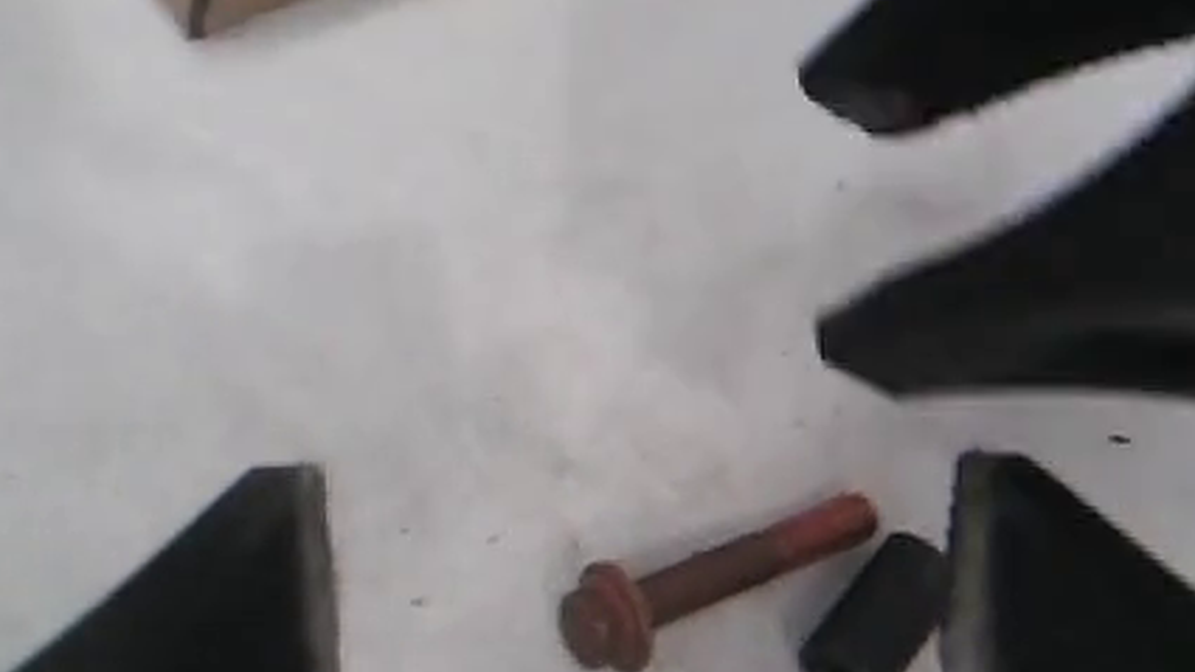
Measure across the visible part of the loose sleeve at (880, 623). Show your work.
True span ≈ 1.8 cm
Opposite edges: (840, 593), (917, 651)
Apparent span = √((917 − 840)² + (651 − 593)²) = 96 px
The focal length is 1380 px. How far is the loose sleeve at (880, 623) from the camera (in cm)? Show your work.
Depth = focal length × true span ÷ apparent span = 1380 × 1.8 ÷ 96 = 25.9 cm
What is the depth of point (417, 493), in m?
0.256
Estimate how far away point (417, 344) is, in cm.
26.9
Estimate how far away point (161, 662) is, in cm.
8.5
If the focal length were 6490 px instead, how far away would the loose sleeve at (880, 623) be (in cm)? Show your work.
Depth = focal length × true span ÷ apparent span = 6490 × 1.8 ÷ 96 = 121.7 cm
